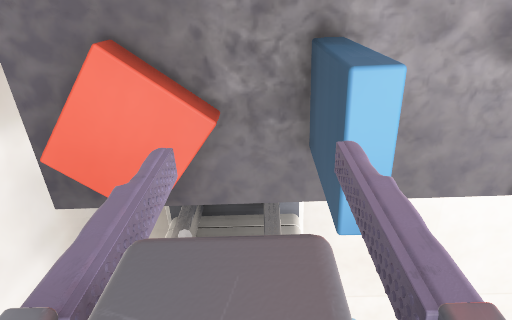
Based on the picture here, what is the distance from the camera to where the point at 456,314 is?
0.071m

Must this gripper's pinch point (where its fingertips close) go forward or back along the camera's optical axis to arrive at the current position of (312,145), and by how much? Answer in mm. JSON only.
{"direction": "forward", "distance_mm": 356}

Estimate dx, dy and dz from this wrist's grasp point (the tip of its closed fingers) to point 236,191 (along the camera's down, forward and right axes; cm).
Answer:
(5.9, 44.4, -3.6)

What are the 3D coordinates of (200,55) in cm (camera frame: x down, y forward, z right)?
(-16.1, 50.8, -8.5)

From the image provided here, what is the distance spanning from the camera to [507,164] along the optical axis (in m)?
0.579

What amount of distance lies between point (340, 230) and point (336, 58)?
17.8cm

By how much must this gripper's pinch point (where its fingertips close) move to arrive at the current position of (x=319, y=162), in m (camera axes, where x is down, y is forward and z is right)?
(0.004, 0.290, 0.089)

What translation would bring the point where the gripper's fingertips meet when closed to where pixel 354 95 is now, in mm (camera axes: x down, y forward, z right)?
(-56, 120, 87)

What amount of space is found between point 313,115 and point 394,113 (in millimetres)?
211

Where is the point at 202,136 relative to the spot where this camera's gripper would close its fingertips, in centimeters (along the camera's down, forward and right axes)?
(-3.5, 33.3, -8.1)

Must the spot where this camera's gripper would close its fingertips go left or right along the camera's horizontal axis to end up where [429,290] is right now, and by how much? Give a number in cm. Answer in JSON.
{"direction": "right", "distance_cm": 4.2}

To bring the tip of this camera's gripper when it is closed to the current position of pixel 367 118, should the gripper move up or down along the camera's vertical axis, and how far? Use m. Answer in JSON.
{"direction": "up", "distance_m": 0.037}

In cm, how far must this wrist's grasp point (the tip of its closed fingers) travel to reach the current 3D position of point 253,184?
44.0

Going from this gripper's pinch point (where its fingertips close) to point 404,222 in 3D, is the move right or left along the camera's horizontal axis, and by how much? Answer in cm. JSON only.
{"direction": "right", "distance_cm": 4.6}

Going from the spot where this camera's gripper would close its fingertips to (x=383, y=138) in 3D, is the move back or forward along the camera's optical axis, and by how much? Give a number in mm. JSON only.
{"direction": "forward", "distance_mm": 137}

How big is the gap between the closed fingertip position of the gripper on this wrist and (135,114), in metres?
0.372

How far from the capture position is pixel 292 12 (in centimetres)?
48.0

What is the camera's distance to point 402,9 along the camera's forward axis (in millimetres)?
475

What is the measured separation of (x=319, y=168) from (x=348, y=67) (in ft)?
0.649

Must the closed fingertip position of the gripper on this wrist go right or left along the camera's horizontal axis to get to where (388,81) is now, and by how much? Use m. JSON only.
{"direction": "right", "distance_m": 0.114}
